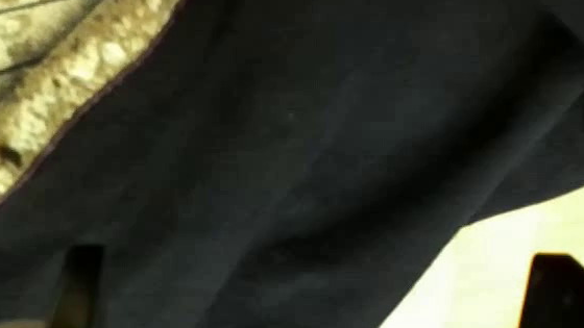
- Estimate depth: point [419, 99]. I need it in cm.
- ~22.3 centimetres
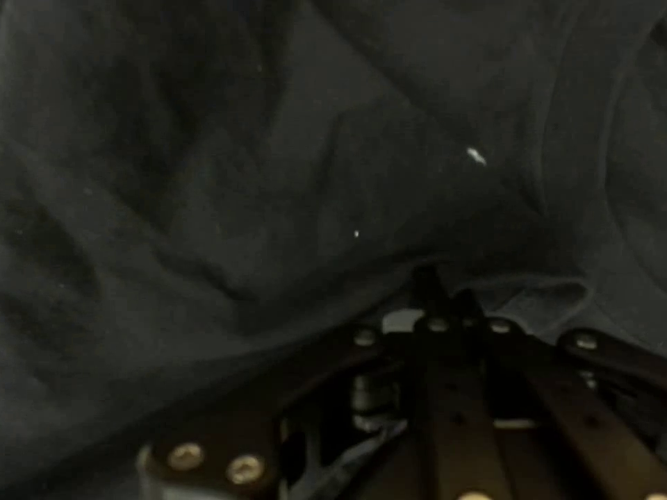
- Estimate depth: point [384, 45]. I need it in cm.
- ~15.7 centimetres
